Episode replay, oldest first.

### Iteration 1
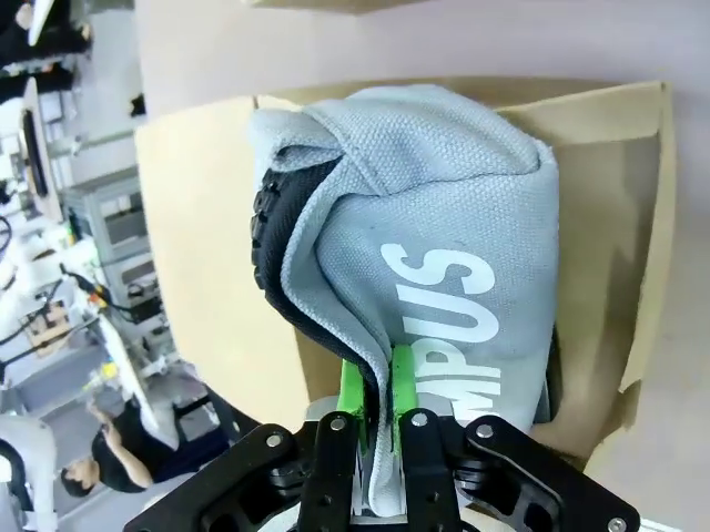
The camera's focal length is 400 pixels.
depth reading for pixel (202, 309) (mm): 319
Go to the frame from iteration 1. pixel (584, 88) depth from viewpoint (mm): 158
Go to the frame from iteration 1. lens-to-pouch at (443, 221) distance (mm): 122

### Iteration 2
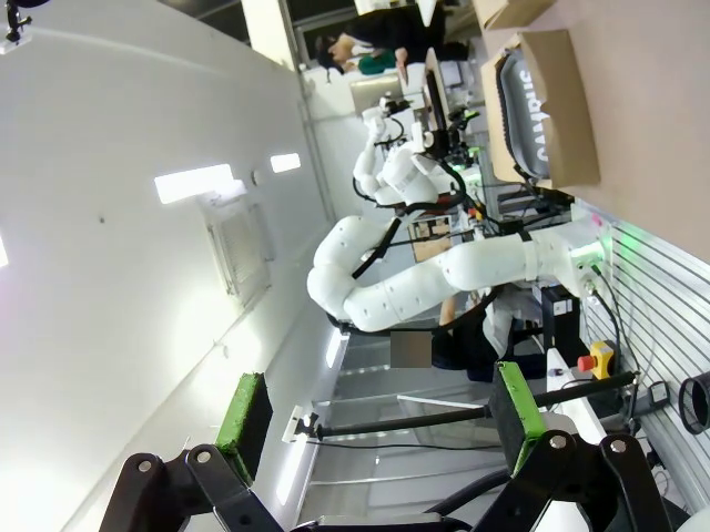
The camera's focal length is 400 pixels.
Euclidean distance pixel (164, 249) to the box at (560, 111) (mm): 2206

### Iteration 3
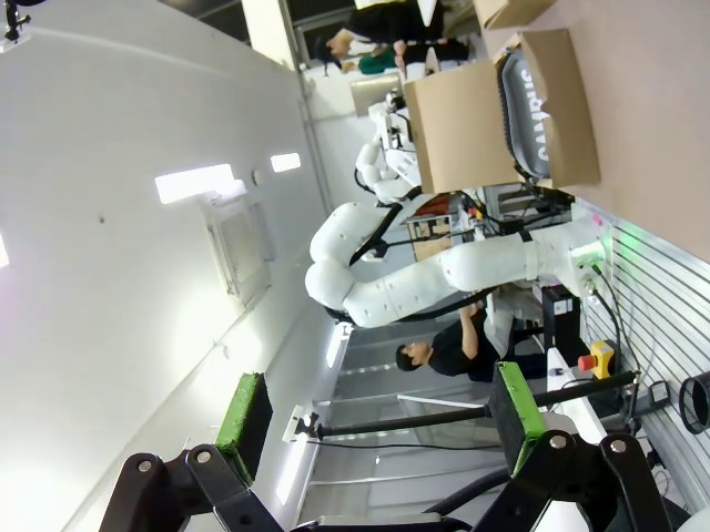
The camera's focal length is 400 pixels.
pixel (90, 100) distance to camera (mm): 1656
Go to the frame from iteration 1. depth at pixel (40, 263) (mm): 1391
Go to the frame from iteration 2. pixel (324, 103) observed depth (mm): 5878
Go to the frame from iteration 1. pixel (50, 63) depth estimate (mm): 3073
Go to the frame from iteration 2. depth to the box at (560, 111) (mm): 504
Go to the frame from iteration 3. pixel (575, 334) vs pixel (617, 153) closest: pixel (617, 153)
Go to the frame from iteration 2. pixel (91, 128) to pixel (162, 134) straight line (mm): 656
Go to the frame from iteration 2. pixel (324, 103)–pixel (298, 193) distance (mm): 1986
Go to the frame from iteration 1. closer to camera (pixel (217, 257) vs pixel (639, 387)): pixel (639, 387)
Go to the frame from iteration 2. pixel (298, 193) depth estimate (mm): 4815
